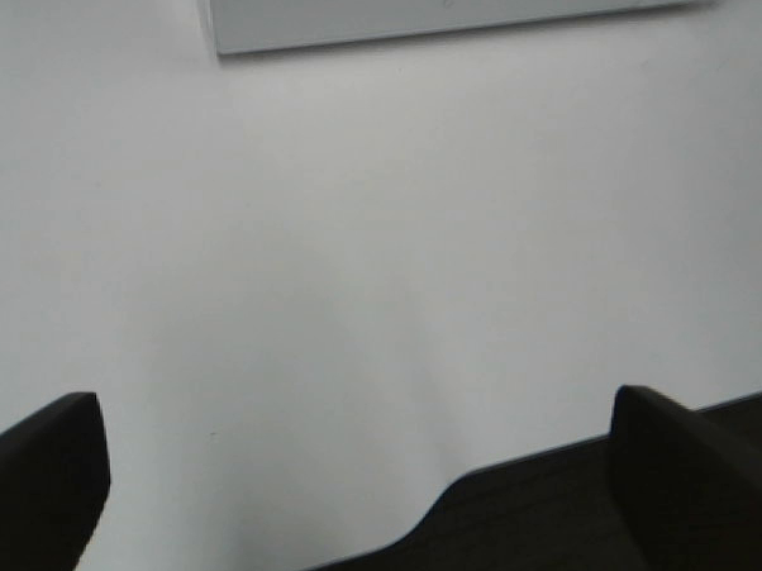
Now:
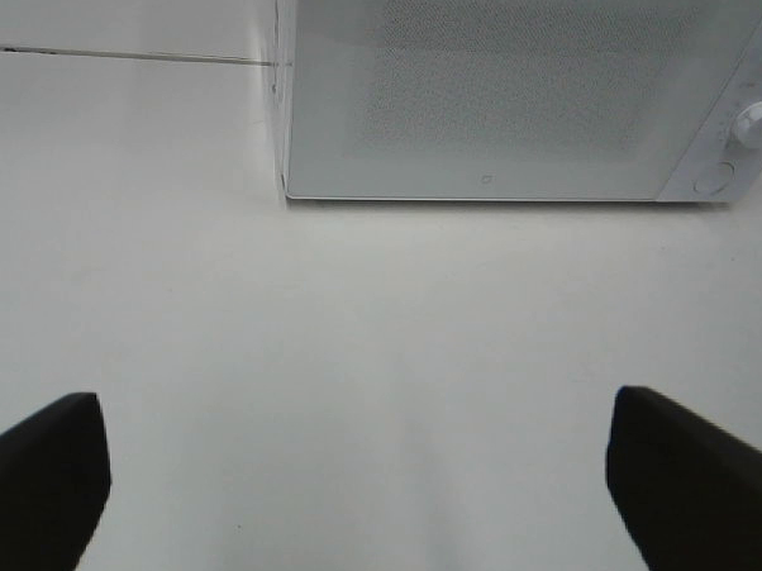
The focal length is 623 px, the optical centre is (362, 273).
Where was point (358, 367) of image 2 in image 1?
[325, 247]
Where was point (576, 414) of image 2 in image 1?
[561, 266]
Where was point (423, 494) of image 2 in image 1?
[408, 372]
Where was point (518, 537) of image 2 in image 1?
[508, 402]
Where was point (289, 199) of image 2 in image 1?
[220, 55]
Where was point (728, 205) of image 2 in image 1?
[716, 3]
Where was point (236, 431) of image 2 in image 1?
[201, 334]
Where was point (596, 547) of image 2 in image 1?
[588, 400]
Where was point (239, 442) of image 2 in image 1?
[208, 345]
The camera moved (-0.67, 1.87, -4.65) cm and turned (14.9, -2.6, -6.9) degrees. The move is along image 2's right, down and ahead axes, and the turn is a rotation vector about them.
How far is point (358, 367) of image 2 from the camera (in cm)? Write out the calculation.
In image 1: (325, 247)
Lens distortion: small
Without the rotation = (325, 247) rotated by (-14.9, 2.6, 6.9) degrees = (346, 408)
Shift in y = 408 - 367 = 41 px
Pixels from centre = 408 - 273 = 135 px
Depth = (focal length * move down - pixels from centre * move ahead) / shift = (623 * 1.87 - 135 * (-4.65)) / 41 = (1165.01 - (-627.75)) / 41 = 1792.76 / 41 = 43.7 cm
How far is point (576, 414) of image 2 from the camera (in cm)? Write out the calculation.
In image 1: (561, 266)
Lens distortion: small
Without the rotation = (561, 266) rotated by (-14.9, 2.6, 6.9) degrees = (590, 460)
Shift in y = 460 - 414 = 46 px
Pixels from centre = 460 - 273 = 187 px
Depth = (focal length * move down - pixels from centre * move ahead) / shift = (623 * 1.87 - 187 * (-4.65)) / 46 = (1165.01 - (-869.55)) / 46 = 2034.56 / 46 = 44.2 cm
